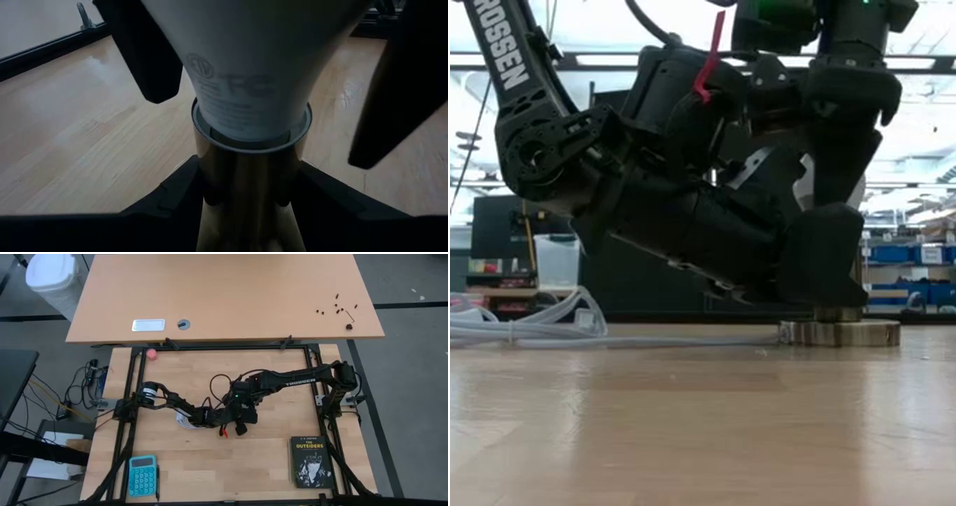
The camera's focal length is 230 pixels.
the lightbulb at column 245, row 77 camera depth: 2 in
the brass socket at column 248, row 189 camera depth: 3 in
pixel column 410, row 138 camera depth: 6 in
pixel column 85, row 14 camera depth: 15 in
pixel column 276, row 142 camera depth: 3 in
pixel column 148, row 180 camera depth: 6 in
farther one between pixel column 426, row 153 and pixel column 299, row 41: Pixel column 426, row 153
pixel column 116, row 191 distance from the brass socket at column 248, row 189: 4 in
